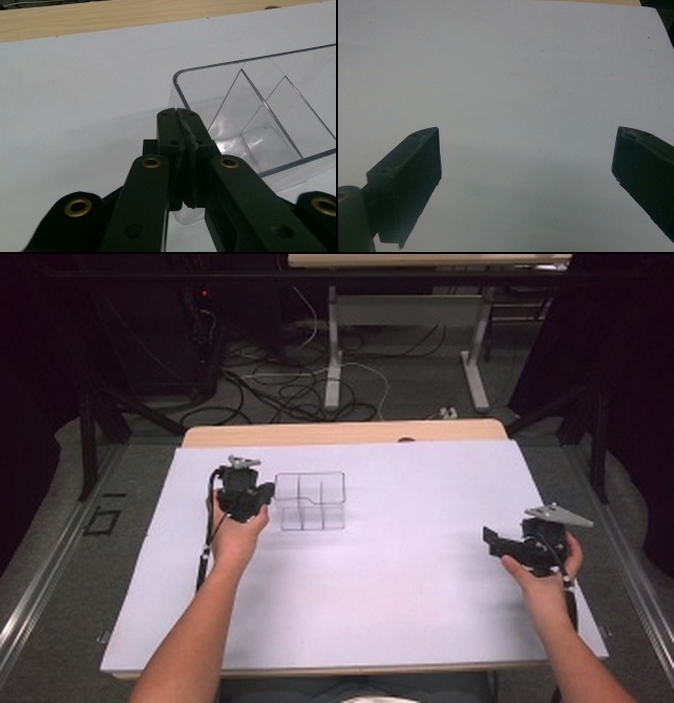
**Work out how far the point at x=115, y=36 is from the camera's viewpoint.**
27.8 centimeters

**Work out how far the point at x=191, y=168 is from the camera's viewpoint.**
8.5 centimeters

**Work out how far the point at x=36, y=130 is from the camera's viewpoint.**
20.1 centimeters

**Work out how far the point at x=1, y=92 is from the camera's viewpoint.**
21.8 centimeters

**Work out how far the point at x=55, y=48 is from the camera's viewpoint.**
25.7 centimeters

